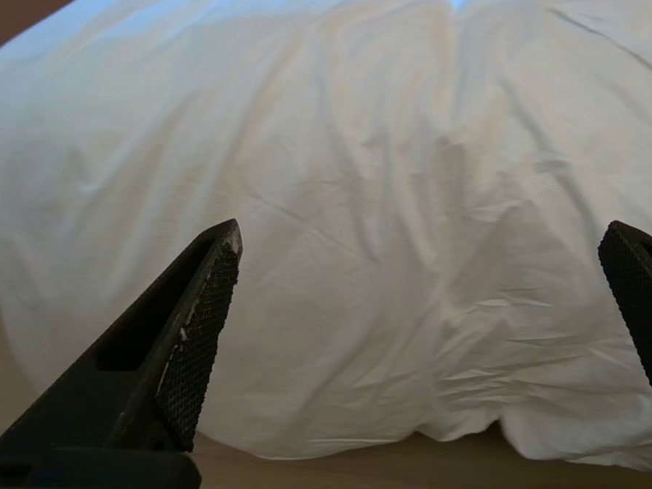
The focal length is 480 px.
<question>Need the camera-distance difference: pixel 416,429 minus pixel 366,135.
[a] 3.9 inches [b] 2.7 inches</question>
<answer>[a]</answer>
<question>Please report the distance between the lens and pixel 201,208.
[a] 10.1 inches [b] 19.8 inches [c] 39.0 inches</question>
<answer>[b]</answer>
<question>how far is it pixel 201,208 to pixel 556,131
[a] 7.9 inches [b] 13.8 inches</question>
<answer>[b]</answer>
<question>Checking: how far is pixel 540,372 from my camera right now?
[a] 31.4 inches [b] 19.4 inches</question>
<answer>[b]</answer>
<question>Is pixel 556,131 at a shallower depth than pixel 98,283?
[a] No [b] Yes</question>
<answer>[b]</answer>
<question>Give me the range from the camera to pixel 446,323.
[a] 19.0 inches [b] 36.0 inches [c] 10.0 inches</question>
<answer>[a]</answer>
